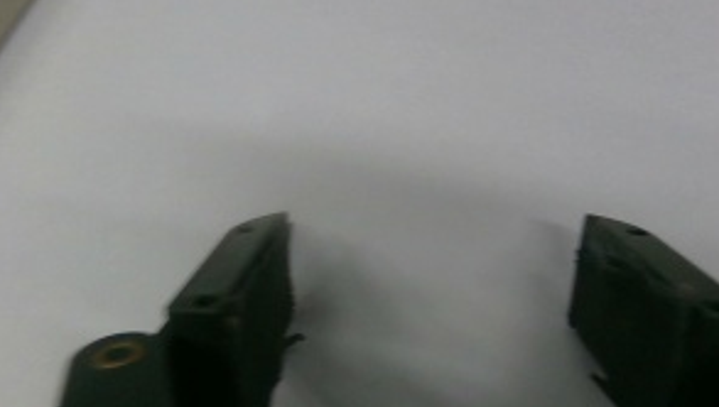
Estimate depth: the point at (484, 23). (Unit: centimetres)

Approximately 15.0 centimetres

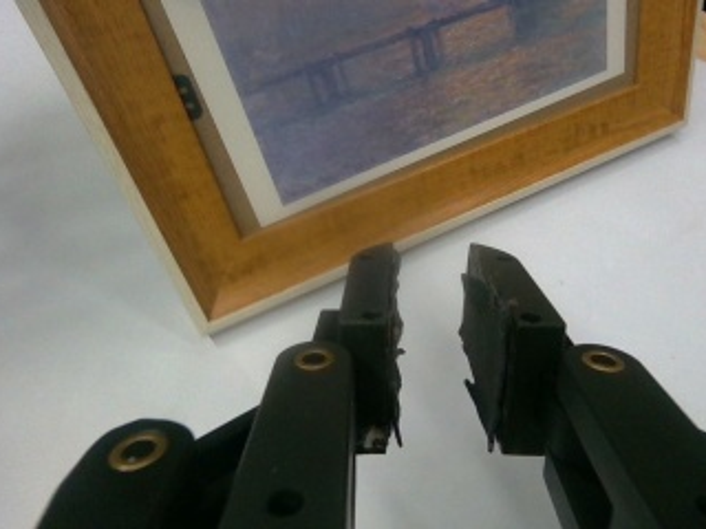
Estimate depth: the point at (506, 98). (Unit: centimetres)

Approximately 19.2 centimetres

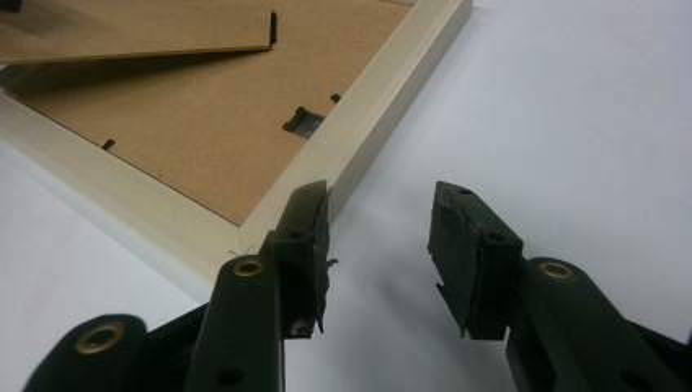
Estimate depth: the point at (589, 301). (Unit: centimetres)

Approximately 5.9 centimetres

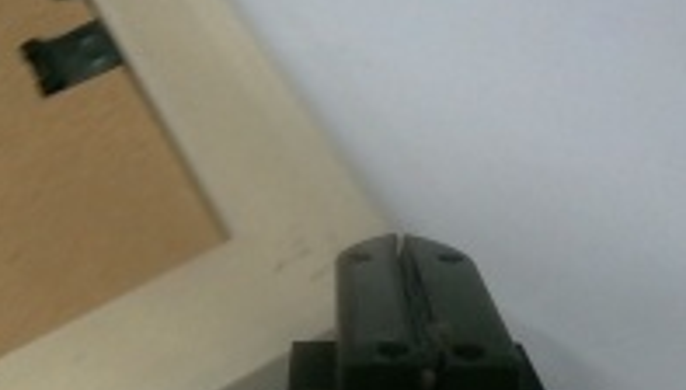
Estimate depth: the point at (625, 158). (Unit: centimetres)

Approximately 15.8 centimetres

